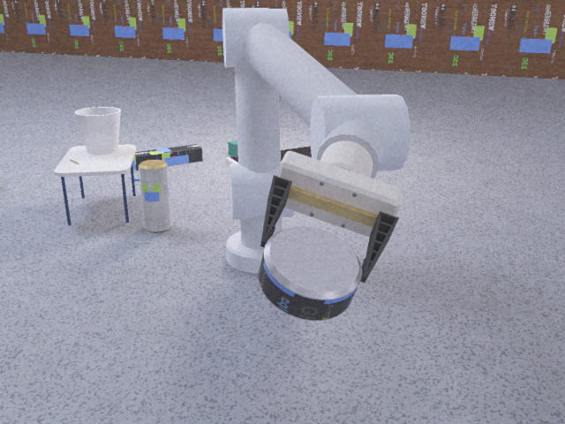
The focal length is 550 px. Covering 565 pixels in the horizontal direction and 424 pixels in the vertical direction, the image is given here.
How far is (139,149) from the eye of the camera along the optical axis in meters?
1.625

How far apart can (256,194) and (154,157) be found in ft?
2.139

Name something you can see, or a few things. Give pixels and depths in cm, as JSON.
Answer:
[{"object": "box", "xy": [170, 155], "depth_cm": 146.6}, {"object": "cup", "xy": [100, 129], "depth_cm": 112.8}, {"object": "can", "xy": [309, 273], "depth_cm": 44.7}]

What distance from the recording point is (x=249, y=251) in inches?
36.06

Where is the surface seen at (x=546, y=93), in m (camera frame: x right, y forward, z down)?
(1.251, 2.609, -0.562)

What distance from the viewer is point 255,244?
3.013 ft

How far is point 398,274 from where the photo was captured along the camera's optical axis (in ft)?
3.016

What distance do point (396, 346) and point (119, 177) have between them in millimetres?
902

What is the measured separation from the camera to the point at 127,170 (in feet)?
3.506

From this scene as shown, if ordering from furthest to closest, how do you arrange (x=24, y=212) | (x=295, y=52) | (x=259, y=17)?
(x=24, y=212), (x=259, y=17), (x=295, y=52)

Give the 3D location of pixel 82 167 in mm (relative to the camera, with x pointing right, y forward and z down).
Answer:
(-389, 1072, -87)

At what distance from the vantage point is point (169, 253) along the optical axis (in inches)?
38.84

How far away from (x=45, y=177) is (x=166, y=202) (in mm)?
499

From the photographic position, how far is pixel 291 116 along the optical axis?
208.1 cm

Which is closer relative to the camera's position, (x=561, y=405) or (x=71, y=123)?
(x=561, y=405)

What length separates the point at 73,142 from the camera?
66.68 inches

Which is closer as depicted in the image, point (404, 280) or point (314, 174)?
point (314, 174)

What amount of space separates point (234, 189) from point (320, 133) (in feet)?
0.850
